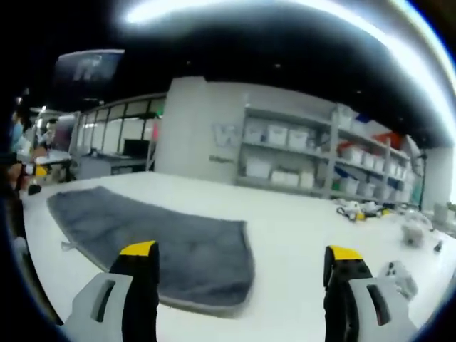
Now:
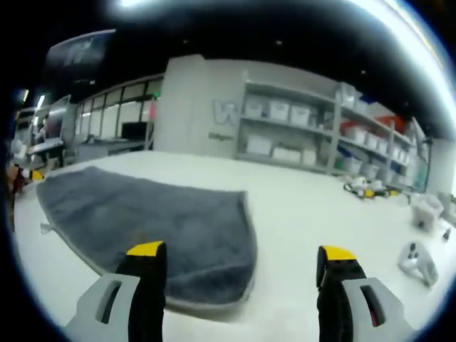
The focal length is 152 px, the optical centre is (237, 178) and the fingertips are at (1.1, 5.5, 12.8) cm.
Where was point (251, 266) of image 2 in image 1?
[250, 281]
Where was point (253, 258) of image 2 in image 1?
[251, 275]
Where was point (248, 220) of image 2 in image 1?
[247, 246]
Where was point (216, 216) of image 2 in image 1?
[220, 242]
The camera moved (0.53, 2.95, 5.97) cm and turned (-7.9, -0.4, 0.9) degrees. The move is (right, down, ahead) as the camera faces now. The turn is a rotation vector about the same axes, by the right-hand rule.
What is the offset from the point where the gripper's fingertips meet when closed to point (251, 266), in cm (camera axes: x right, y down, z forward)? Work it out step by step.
Same point in image 1: (250, 281)
Lens distortion: too large to triangulate
Depth ≈ 15.5 cm
Right of the camera ≈ 1.7 cm
Down from the camera ≈ 10.2 cm
From the fingertips = (right, down, depth) − fingertips = (1.7, 10.2, 15.5) − (1.1, 5.5, 12.8) = (0.6, 4.7, 2.7) cm
If I closed now, would that point be between the fingertips? no
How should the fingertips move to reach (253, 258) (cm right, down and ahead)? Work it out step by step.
Same point in image 1: (251, 275)
Lens distortion: too large to triangulate
Depth ≈ 17.1 cm
Right of the camera ≈ 2.0 cm
Down from the camera ≈ 10.2 cm
From the fingertips = (right, down, depth) − fingertips = (2.0, 10.2, 17.1) − (1.1, 5.5, 12.8) = (0.9, 4.7, 4.3) cm
If I closed now, would that point be between the fingertips? no
